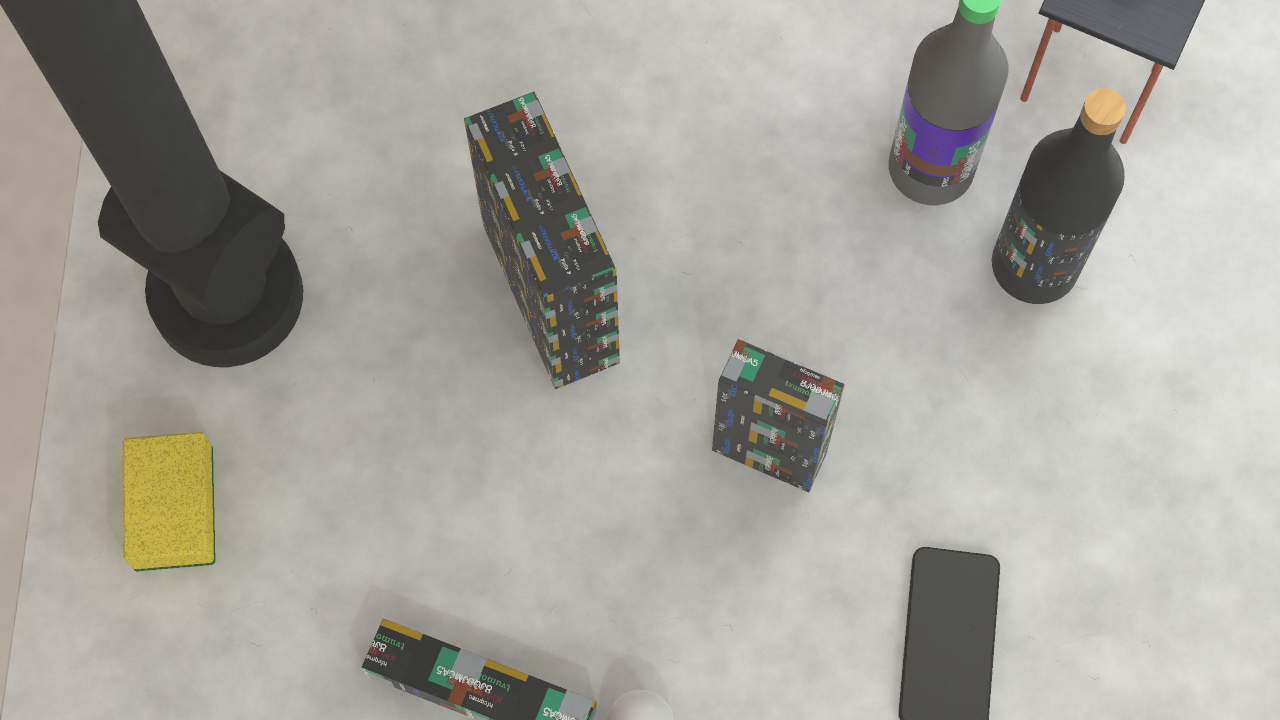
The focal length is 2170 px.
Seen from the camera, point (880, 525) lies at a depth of 1.79m.
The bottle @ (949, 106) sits 1.71m from the camera.
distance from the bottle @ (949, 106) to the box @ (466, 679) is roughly 0.59m
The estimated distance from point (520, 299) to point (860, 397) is 0.30m.
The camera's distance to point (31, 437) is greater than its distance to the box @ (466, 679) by 1.11m.
